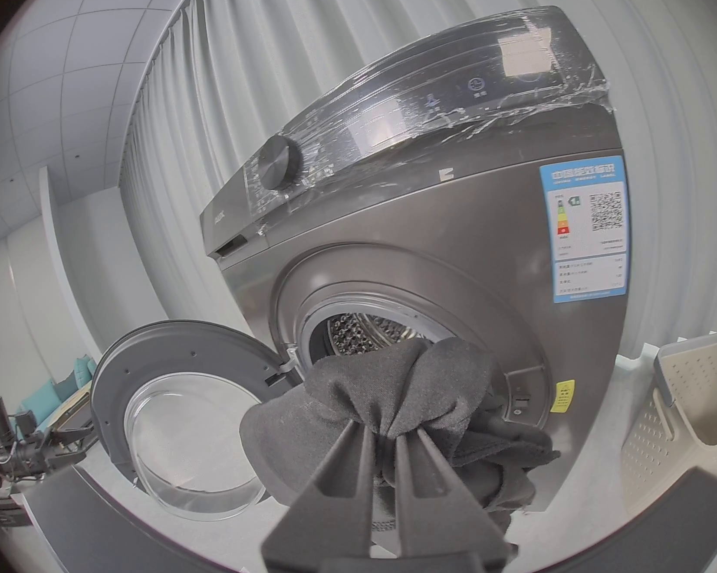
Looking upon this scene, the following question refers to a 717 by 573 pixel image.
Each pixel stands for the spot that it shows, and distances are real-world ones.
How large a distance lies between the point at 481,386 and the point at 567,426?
275 mm

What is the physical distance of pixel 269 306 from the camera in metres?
0.380

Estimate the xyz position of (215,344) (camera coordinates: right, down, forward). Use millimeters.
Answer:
(-247, 97, 346)

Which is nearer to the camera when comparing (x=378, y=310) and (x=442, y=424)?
(x=442, y=424)

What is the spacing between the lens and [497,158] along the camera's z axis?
131mm

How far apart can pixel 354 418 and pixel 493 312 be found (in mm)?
174

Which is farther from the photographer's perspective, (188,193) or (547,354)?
(188,193)

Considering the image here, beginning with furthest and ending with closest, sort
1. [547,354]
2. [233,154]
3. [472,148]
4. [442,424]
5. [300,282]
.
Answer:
1. [233,154]
2. [300,282]
3. [547,354]
4. [472,148]
5. [442,424]

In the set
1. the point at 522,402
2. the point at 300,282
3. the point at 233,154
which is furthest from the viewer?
the point at 233,154

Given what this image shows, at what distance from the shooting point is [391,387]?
7.4 cm

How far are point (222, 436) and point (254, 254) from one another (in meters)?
0.364

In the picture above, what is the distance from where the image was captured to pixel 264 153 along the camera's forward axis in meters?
0.226

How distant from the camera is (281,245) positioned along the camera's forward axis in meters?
0.288

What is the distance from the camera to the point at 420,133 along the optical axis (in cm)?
14.3

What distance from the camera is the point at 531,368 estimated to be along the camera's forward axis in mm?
187

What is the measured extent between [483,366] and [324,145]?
0.218m

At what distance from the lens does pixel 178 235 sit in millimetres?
1631

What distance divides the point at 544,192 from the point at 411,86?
0.421 feet

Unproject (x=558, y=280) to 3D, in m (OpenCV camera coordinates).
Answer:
(0.160, -0.006, 0.140)

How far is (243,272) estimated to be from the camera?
37.6cm

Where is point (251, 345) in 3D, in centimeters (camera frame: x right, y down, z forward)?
(-19.7, 10.6, 38.6)

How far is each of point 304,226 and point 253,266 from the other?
0.151m

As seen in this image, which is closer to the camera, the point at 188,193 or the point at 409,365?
the point at 409,365
